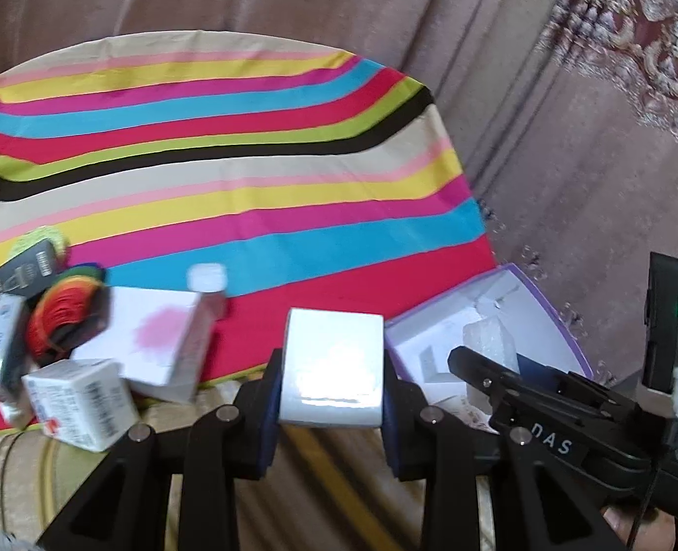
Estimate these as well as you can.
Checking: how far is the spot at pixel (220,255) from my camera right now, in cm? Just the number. 26.8
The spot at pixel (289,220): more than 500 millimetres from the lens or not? nope
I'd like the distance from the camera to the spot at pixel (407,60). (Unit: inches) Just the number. 22.6
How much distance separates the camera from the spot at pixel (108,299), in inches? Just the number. 6.3
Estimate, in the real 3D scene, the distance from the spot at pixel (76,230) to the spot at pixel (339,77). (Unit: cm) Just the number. 57.0
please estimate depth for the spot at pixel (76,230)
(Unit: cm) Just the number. 22.4
